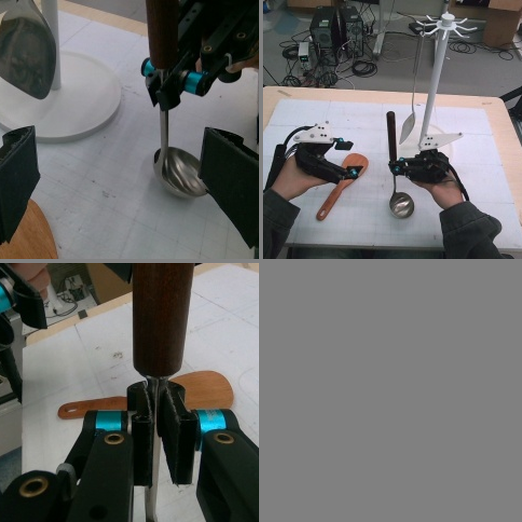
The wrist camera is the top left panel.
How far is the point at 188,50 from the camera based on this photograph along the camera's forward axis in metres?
0.184

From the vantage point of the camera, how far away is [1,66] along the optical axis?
0.860 feet

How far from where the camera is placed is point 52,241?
0.217 meters

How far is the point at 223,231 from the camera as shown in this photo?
269 millimetres

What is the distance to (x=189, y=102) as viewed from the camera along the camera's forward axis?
0.404 m

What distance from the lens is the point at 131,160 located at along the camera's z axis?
0.306 meters

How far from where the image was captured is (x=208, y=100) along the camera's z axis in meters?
0.414

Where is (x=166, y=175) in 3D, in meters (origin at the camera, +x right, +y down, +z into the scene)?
(0.039, 0.049, 0.260)

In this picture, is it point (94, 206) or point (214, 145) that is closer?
point (214, 145)

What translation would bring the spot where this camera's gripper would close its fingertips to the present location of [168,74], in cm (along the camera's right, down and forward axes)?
(3.4, -4.6, 5.5)

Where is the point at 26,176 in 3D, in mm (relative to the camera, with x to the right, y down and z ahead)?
(-37, 17, 81)

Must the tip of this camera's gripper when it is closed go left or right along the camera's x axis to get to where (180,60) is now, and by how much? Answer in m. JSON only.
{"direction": "right", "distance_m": 0.043}

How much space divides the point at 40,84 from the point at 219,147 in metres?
0.219

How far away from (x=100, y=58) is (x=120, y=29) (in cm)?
12.9

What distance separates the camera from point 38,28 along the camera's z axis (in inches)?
8.97

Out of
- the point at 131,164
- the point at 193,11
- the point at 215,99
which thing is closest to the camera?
the point at 193,11

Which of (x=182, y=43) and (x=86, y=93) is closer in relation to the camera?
(x=182, y=43)

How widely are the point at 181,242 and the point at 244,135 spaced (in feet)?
0.659

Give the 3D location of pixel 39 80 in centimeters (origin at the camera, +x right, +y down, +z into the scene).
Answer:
(-10.2, -5.6, 25.4)

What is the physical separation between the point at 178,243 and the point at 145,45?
0.383 m

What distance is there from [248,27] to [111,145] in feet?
0.653

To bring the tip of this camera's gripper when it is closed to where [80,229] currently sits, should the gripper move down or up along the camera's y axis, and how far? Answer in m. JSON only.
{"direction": "down", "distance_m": 0.096}

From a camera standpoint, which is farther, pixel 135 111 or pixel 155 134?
pixel 135 111

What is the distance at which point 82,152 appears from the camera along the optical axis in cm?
29.8

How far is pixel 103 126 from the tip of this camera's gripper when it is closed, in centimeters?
21.8

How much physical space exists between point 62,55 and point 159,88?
0.294 metres

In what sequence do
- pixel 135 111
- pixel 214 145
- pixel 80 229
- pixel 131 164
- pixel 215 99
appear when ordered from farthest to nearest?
pixel 215 99 → pixel 135 111 → pixel 131 164 → pixel 80 229 → pixel 214 145
